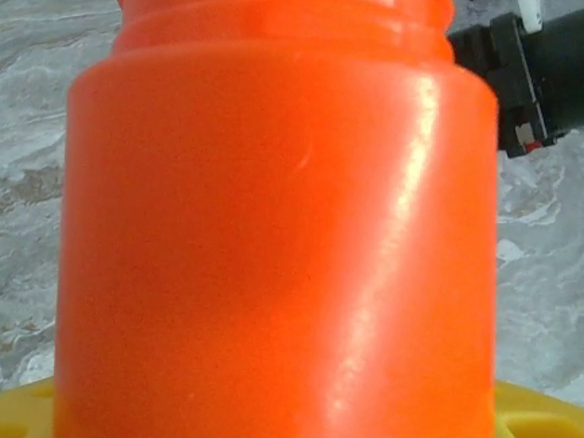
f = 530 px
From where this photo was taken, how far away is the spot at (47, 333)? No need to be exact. 0.29 m
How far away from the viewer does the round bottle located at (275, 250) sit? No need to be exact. 0.05 m
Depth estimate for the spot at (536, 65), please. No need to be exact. 0.25 m
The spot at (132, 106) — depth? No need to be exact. 0.05 m
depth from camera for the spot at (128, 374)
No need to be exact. 0.05 m
